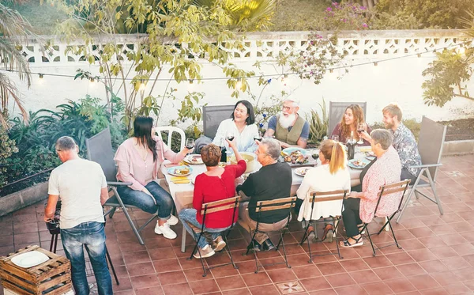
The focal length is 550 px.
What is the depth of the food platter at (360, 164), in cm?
595.5
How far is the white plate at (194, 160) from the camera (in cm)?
594.1
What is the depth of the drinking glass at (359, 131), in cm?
611.3
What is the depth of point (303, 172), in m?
5.730
